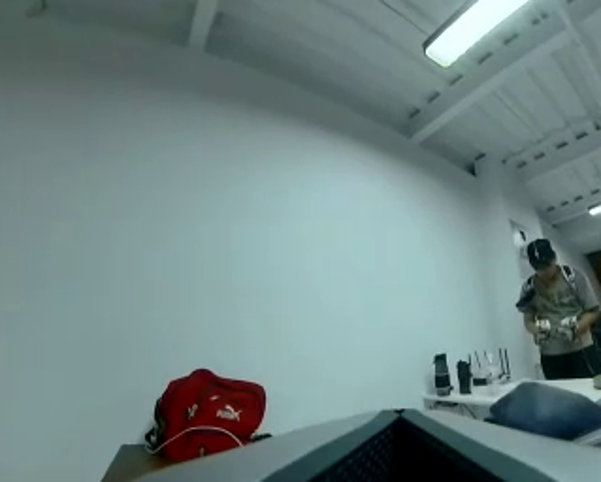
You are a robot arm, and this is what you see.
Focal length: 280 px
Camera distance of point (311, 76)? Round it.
The estimated depth of point (311, 76) from the camera is 2.0 m.
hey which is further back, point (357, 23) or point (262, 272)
Of point (357, 23) and point (262, 272), the one farther from the camera is point (357, 23).
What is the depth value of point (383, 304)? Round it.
Looking through the camera, point (383, 304) is about 1.6 m away.
